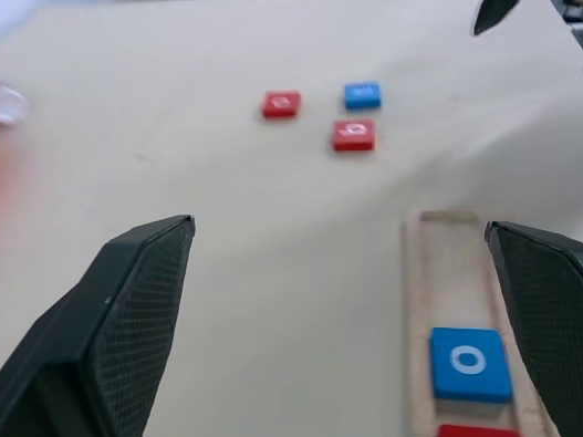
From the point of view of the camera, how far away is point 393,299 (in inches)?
8.71

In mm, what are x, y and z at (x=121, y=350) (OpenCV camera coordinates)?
(-25, 20, 67)

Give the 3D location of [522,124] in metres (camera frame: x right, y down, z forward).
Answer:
(0.171, -0.070, 0.310)

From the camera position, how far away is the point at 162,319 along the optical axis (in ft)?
0.270

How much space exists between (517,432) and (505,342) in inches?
1.56

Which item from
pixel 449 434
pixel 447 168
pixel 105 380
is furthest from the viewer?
pixel 447 168

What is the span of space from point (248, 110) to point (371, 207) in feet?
0.559

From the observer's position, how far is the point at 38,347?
59 millimetres

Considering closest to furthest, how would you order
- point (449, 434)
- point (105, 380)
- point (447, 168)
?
point (105, 380)
point (449, 434)
point (447, 168)

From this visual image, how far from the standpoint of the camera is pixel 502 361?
0.603 feet

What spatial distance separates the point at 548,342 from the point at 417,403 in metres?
0.119

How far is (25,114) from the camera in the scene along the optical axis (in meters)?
0.457

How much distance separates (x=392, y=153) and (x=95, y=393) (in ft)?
0.910

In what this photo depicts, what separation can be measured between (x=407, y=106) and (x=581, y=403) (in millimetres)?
310

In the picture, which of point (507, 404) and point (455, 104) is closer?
point (507, 404)

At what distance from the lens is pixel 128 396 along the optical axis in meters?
0.069

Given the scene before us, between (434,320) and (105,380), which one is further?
(434,320)

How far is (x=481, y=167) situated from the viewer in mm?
283

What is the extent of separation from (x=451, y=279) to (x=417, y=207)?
0.056 metres

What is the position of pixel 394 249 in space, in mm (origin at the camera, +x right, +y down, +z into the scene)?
(58, 18, 245)

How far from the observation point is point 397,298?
8.71 inches

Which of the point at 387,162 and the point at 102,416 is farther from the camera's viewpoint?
the point at 387,162

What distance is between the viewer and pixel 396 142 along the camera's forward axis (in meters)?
0.317
